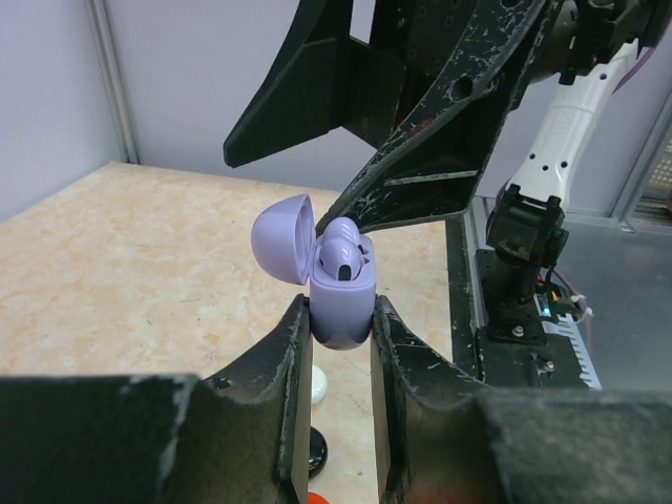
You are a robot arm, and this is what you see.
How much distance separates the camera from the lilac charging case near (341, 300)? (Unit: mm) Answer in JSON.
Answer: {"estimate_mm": 116}
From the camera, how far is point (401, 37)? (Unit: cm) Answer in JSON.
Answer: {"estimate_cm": 20.9}
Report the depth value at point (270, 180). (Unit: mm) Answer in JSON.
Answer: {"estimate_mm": 877}
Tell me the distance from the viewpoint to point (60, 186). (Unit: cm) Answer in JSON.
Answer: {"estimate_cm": 75.6}
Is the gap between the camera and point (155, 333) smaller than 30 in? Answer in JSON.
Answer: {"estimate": true}
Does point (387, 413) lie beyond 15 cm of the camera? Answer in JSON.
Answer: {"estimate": false}
